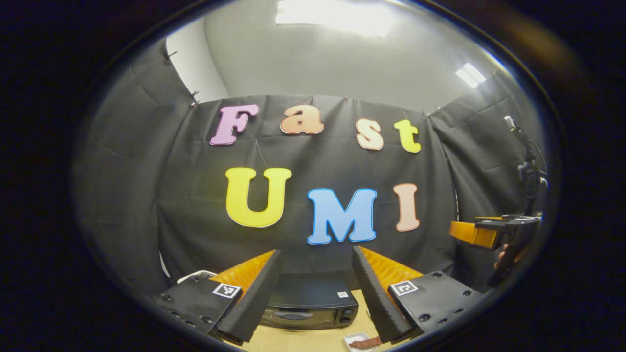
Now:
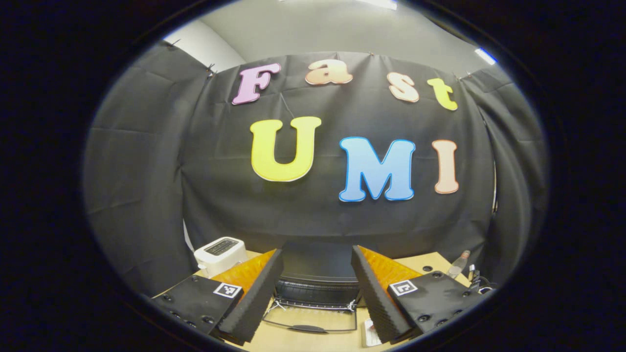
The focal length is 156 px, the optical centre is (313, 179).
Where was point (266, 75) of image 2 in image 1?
[244, 117]
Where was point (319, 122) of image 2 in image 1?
[289, 174]
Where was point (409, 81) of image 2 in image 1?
[376, 127]
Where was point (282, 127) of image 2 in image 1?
[255, 176]
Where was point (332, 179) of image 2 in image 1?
[301, 225]
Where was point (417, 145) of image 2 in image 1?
[379, 192]
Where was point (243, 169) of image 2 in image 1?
[219, 213]
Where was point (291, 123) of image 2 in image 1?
[264, 173]
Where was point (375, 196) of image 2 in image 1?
[340, 239]
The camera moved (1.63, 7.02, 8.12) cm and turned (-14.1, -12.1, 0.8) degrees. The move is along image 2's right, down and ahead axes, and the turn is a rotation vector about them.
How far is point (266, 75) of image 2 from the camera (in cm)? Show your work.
In image 1: (244, 117)
Lens distortion: too large to triangulate
Depth by eye ≈ 74.1 cm
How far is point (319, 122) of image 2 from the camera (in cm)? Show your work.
In image 1: (289, 174)
Lens distortion: too large to triangulate
Depth by eye ≈ 68.3 cm
